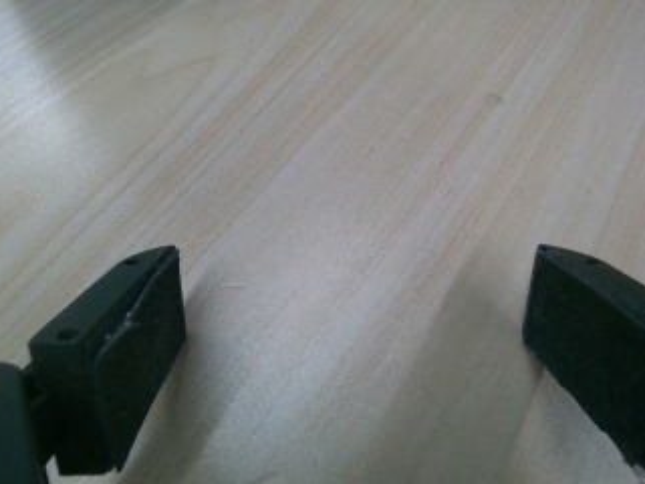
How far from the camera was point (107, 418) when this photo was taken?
6.3cm

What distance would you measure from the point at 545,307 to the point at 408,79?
0.093 m

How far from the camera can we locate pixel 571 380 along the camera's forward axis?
0.081 m

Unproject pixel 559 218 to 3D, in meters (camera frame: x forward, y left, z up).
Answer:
(0.124, -0.066, 0.007)

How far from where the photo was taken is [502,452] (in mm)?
96

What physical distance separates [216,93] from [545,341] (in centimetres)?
11.8

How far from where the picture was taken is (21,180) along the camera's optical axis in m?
0.124

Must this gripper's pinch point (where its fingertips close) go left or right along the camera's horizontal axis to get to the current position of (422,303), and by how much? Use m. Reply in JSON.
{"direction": "right", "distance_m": 0.018}

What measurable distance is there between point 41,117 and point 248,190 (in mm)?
73

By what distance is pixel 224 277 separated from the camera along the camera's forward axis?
11.3cm

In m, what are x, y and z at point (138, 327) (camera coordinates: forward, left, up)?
(0.071, 0.030, -0.014)

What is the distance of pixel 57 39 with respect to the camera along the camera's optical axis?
0.153 meters

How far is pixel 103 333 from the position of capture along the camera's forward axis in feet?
0.209

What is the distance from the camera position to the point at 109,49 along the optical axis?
0.151 metres

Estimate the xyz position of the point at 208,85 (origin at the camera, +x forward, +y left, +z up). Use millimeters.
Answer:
(144, 38, 52)

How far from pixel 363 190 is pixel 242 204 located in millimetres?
35

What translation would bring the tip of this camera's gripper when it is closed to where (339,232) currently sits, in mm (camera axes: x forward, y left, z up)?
(6, 2, 10)

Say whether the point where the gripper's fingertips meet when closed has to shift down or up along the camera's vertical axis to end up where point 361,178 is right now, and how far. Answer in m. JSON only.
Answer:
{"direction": "up", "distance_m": 0.026}

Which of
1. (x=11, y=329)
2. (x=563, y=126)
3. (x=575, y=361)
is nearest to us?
(x=575, y=361)

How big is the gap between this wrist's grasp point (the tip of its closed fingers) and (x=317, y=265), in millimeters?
9

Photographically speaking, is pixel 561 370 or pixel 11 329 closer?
pixel 561 370

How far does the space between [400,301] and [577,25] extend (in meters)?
0.133

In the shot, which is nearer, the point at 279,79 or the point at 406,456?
the point at 406,456

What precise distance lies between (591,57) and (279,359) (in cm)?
15.0

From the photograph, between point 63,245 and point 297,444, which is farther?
point 63,245

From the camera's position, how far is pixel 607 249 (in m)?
0.120

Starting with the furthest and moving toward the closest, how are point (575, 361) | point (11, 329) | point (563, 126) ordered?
point (563, 126), point (11, 329), point (575, 361)
